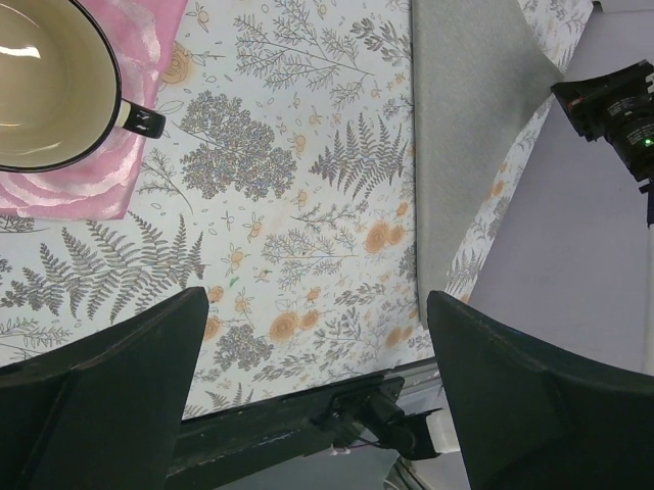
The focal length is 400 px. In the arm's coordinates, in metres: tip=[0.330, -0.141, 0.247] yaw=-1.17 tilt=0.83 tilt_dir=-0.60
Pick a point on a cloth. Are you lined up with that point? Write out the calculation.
Cloth: pixel (92, 189)
Going straight down, the gripper lands at: (123, 177)
Error right in the picture ≈ -0.022 m
Error up in the picture ≈ -0.005 m
Picture right, in the arm's axes = (cos(yaw), sin(yaw)) = (cos(-1.17), sin(-1.17)) = (0.390, -0.921)
Picture up, in the arm's axes = (-sin(yaw), cos(yaw)) = (0.921, 0.390)
Move = error right × picture right + error up × picture up = -0.022 × (0.390, -0.921) + (-0.005) × (0.921, 0.390) = (-0.013, 0.018) m
Goal = tip + move = (0.330, -0.141) + (-0.013, 0.018) = (0.317, -0.123) m
Distance to move = √((-0.013)² + 0.018²) = 0.022 m
Lined up (within 0.02 m)? 0.022 ≥ 0.02, so no
